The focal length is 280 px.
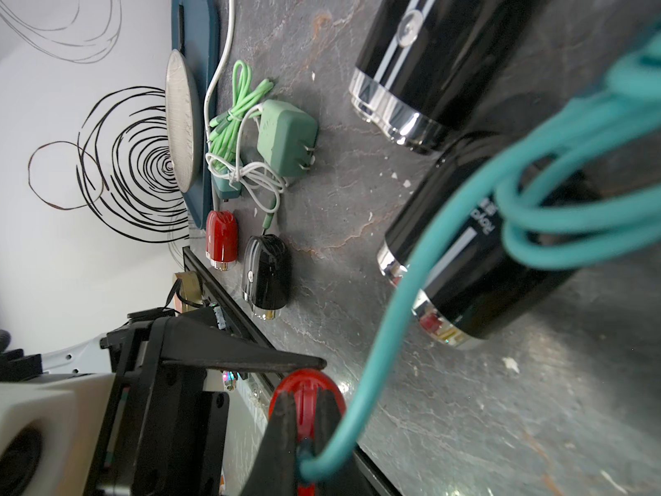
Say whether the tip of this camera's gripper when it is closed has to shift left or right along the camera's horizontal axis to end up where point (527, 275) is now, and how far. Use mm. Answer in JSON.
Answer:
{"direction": "right", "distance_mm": 68}

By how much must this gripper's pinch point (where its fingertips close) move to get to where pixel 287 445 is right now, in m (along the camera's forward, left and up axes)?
(-0.027, 0.002, 0.005)

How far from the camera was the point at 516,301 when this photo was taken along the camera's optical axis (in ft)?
0.315

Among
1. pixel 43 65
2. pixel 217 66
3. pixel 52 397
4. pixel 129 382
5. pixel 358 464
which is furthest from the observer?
pixel 43 65

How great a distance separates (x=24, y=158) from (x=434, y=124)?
0.702 m

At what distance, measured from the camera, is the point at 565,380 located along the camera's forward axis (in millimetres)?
110

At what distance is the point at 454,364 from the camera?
14.2 centimetres

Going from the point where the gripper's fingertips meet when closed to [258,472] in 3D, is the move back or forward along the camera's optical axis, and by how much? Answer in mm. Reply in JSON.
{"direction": "back", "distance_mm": 35}

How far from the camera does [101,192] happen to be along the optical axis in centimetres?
53.6

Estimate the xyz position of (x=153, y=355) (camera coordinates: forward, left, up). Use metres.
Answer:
(0.128, 0.087, -0.049)

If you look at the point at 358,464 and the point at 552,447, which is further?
the point at 358,464

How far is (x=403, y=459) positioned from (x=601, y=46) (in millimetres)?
201

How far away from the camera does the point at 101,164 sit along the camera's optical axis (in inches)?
20.79

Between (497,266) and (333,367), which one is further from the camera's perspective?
(333,367)

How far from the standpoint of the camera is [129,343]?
0.445 feet

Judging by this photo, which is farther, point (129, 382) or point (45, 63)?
point (45, 63)

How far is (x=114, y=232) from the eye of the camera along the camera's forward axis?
0.566 m

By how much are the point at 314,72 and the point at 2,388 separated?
215 millimetres

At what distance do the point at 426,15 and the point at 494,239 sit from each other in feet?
0.244

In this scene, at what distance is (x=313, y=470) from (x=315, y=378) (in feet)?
0.148

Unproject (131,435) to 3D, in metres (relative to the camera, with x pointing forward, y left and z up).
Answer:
(0.114, 0.088, -0.077)

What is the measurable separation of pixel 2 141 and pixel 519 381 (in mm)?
760

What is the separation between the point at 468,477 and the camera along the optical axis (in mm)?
144

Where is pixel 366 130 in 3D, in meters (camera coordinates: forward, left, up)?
(0.167, -0.020, 0.065)

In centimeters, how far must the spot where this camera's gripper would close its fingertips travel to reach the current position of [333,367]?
13.3

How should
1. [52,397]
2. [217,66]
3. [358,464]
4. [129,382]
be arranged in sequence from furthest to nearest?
1. [217,66]
2. [358,464]
3. [129,382]
4. [52,397]

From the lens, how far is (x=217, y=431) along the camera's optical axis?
16.3cm
